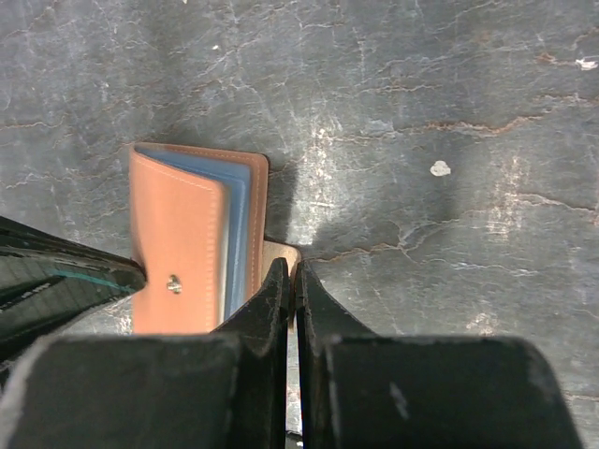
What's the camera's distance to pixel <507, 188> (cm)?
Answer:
13.7 cm
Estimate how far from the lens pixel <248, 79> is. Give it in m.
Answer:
0.164 m
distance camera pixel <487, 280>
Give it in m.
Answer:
0.147 m
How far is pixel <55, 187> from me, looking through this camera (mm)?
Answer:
227 mm
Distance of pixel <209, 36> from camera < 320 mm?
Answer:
yes
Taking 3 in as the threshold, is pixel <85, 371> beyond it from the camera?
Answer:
no
